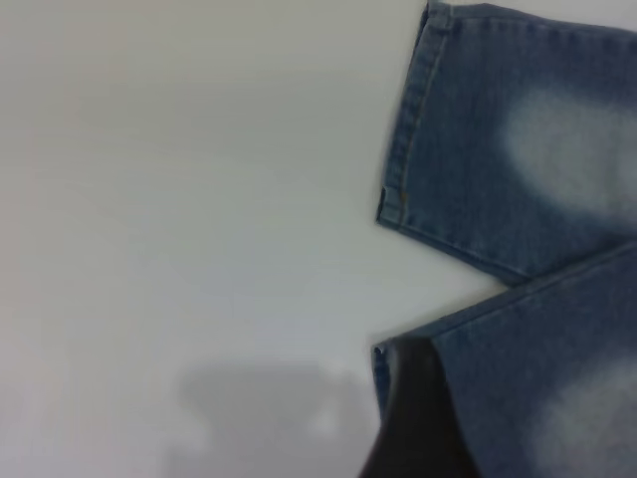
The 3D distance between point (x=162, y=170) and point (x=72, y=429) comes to 189 millimetres.
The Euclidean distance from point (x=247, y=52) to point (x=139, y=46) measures 83 millimetres.
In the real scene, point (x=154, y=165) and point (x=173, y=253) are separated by 69 millimetres, point to point.
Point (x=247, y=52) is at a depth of 481 millimetres.
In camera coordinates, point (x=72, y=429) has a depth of 406 millimetres.
